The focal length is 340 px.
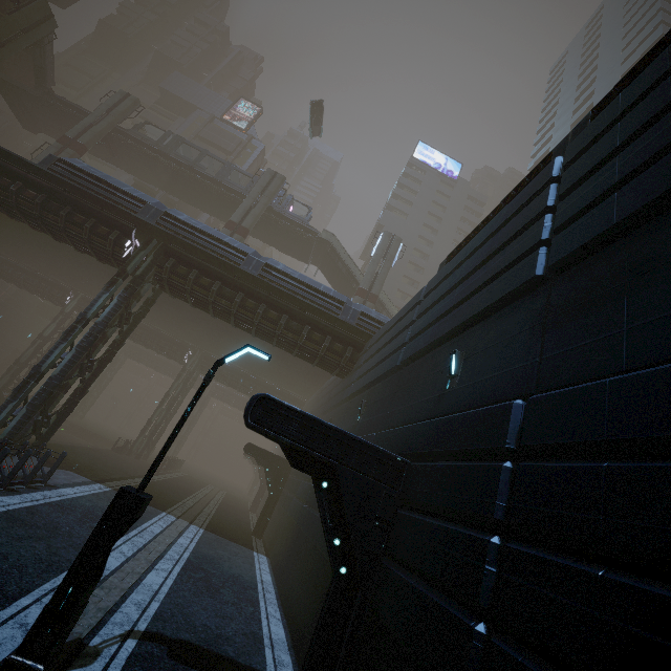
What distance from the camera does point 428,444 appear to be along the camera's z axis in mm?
6805

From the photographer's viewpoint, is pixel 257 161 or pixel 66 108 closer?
pixel 66 108

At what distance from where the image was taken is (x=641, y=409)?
126 inches

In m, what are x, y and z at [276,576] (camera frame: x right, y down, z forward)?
(-2.53, 10.26, 14.30)

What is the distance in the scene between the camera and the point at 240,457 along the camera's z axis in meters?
68.7

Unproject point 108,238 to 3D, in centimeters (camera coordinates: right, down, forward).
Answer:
(-1203, -514, 1778)

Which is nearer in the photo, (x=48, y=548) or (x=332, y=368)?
(x=48, y=548)

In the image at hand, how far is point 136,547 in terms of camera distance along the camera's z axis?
11.0m

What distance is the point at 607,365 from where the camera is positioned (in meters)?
4.03

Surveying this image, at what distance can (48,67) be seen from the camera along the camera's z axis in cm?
3297

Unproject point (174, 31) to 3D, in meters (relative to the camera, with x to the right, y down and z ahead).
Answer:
(-33.91, -63.95, 70.69)

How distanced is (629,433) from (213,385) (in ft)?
170

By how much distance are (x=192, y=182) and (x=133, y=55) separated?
60910 mm

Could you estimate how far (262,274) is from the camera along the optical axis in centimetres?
1838

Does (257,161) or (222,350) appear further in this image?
(257,161)

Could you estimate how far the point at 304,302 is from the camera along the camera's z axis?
18109 millimetres

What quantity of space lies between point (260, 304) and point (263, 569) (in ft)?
41.9

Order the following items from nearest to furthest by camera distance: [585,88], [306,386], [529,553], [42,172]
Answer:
[529,553]
[42,172]
[306,386]
[585,88]

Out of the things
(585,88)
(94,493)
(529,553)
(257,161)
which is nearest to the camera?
(529,553)

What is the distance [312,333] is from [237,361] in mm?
18340

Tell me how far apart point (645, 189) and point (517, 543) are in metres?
4.86

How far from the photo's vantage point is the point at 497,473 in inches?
181

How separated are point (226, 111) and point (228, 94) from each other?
2900cm
